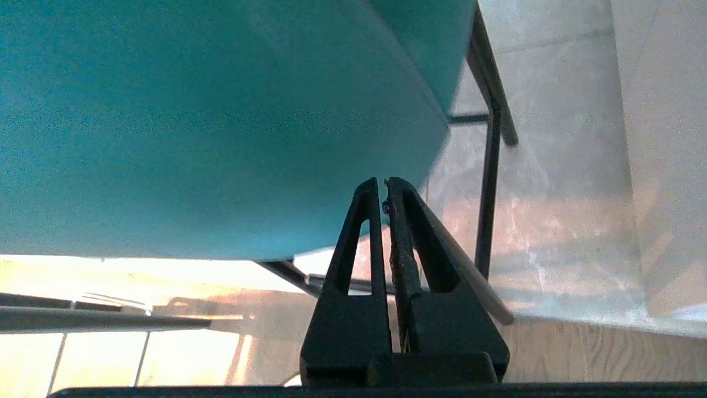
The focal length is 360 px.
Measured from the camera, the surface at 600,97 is 70.5 centimetres away.
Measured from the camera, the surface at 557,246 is 64.6 centimetres away.
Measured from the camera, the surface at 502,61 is 83.4 centimetres away.
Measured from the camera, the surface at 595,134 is 68.6 centimetres away.
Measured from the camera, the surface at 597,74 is 72.6 centimetres away.
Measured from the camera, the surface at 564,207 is 66.4 centimetres away.
